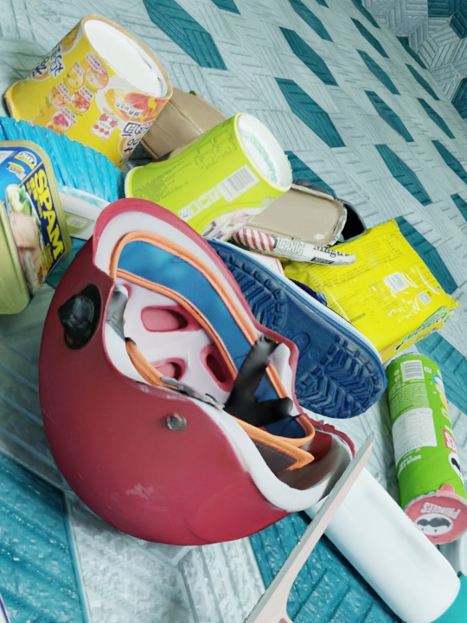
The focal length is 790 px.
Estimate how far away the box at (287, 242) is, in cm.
82.8
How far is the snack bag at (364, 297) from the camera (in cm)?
94.8
